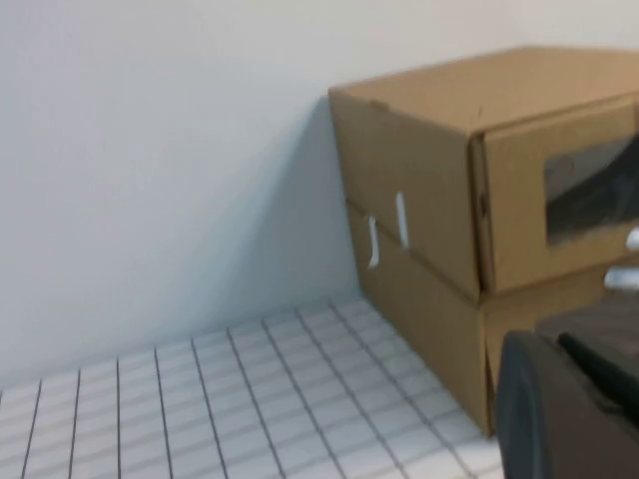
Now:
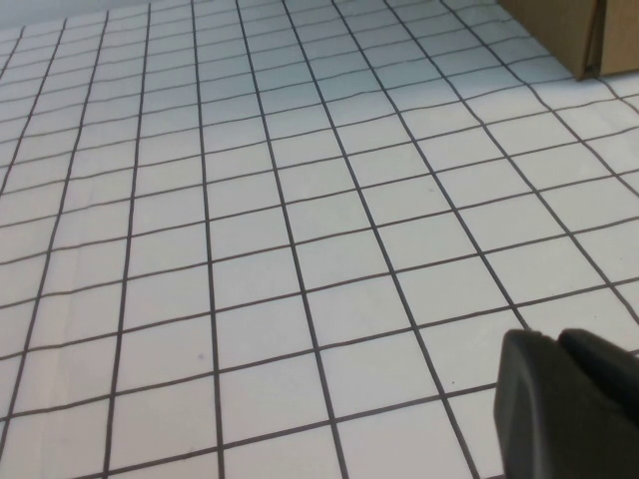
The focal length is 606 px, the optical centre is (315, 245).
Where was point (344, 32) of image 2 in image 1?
[291, 388]
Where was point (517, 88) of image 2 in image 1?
[441, 451]
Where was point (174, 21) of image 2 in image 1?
[141, 380]
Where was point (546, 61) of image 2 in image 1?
[459, 416]
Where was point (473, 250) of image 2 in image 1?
out of view
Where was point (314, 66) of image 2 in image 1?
[269, 429]
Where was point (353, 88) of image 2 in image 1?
[306, 456]
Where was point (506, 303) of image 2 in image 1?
out of view
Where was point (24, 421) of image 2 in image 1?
out of view
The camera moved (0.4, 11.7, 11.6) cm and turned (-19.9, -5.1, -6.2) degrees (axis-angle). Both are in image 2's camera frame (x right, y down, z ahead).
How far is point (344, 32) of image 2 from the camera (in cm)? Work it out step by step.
In image 1: (291, 388)
Lens distortion: small
With the camera's turn undone = (291, 388) rotated by (19.9, 5.1, 6.2) degrees = (342, 174)
Parallax in y = 174 - 32 = 142 px
Pixels from centre = 174 - 245 = -71 px
Depth = (focal length * move down - pixels from centre * move ahead) / parallax = (606 * 11.7 - (-71) * 11.6) / 142 = (7090.2 - (-823.6)) / 142 = 7913.8 / 142 = 55.7 cm
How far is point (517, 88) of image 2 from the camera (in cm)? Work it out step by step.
In image 1: (441, 451)
Lens distortion: small
With the camera's turn undone = (441, 451) rotated by (19.9, 5.1, 6.2) degrees = (479, 250)
Parallax in y = 250 - 88 = 162 px
Pixels from centre = 250 - 245 = 5 px
Depth = (focal length * move down - pixels from centre * move ahead) / parallax = (606 * 11.7 - 5 * 11.6) / 162 = (7090.2 - 58) / 162 = 7032.2 / 162 = 43.4 cm
